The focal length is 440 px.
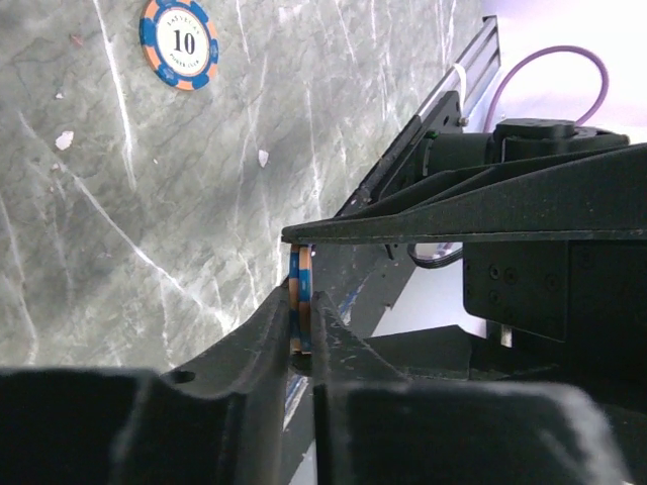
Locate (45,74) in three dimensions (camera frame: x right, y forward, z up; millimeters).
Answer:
(-97, 151, 59)

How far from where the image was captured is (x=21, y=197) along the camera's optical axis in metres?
0.149

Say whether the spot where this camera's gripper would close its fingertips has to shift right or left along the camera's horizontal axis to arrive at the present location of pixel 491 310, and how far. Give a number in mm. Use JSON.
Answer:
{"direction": "right", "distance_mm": 73}

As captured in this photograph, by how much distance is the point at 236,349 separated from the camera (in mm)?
91

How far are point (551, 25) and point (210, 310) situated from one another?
55.2 centimetres

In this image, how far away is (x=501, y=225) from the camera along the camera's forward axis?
0.395 ft

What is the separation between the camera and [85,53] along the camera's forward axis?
0.527ft

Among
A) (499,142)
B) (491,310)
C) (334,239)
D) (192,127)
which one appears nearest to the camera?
(334,239)

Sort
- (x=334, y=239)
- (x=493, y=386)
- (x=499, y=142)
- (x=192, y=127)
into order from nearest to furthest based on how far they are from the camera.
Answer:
(x=493, y=386) < (x=334, y=239) < (x=192, y=127) < (x=499, y=142)

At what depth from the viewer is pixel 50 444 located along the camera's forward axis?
0.100ft

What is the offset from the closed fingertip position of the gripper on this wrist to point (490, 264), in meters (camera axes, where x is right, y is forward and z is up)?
(0.072, 0.019, 0.010)

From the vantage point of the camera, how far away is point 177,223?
8.00 inches

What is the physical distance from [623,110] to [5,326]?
2.203ft

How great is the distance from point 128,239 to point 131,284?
20 mm

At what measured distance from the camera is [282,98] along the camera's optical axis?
0.253 metres

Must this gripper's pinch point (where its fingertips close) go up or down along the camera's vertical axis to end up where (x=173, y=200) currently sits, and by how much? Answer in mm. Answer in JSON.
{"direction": "up", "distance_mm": 38}

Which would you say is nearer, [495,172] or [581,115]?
[495,172]

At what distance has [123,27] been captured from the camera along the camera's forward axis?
171mm

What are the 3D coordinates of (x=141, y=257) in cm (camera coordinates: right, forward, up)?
(-8.0, 18.9, -0.6)

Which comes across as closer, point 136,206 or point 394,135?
point 136,206

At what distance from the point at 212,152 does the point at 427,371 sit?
145mm

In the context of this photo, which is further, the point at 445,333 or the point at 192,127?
the point at 192,127

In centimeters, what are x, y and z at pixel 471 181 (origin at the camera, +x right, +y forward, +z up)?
(5.3, 15.6, 2.2)

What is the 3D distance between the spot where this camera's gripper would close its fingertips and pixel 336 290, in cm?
17.3

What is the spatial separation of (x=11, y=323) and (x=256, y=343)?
0.111m

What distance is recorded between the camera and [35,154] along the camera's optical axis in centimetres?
15.1
